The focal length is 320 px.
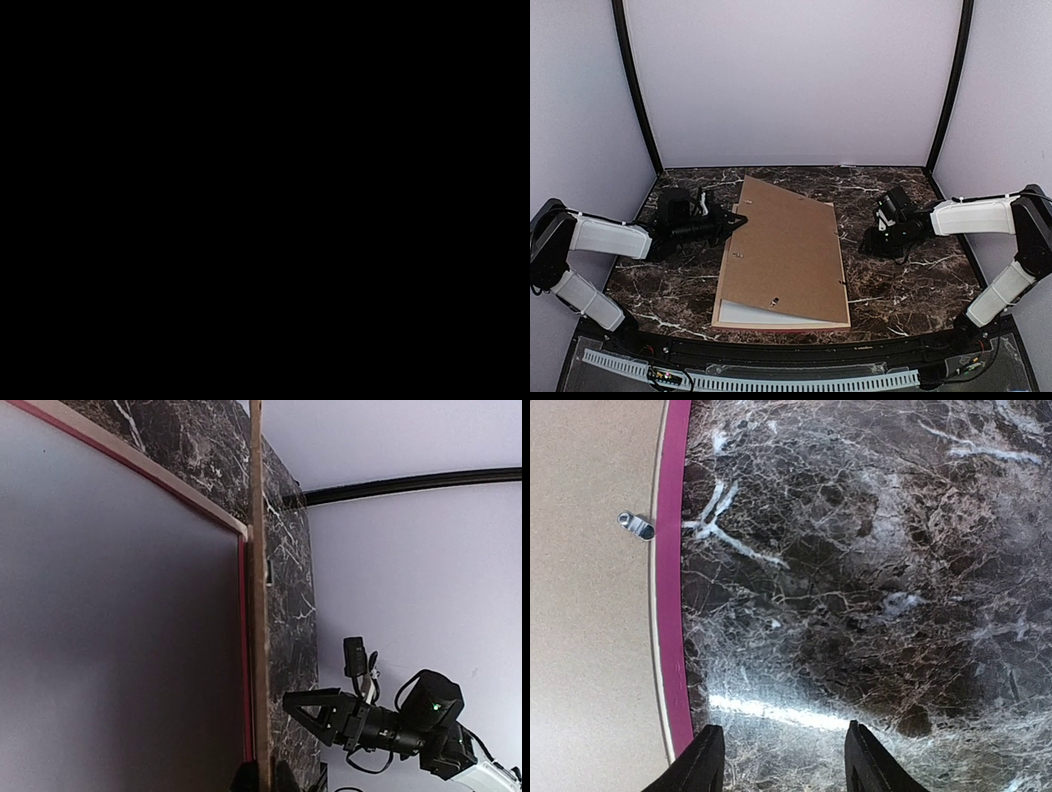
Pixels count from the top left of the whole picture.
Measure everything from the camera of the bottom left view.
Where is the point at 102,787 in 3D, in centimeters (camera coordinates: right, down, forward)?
(-10.7, 12.9, 17.4)

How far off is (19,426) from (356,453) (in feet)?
2.247

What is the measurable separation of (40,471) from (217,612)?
0.756 feet

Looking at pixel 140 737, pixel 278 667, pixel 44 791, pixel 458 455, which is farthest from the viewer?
pixel 458 455

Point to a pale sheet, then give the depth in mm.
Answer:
(86, 639), 187 mm

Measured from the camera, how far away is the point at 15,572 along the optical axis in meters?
0.142

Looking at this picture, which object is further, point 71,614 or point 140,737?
point 140,737

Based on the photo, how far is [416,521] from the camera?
0.773 m

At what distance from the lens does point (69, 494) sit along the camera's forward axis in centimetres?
18.0

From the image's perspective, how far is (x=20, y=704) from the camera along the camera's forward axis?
5.30 inches

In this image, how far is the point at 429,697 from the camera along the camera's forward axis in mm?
342

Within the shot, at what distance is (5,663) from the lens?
0.428ft

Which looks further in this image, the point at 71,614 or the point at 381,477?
the point at 381,477

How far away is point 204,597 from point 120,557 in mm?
117

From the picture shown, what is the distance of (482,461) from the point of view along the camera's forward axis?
0.658m

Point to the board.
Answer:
(259, 611)

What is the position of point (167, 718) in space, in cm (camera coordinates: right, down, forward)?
(-7.8, 10.2, 25.0)

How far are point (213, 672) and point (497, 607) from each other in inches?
28.60

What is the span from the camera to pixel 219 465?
0.382m
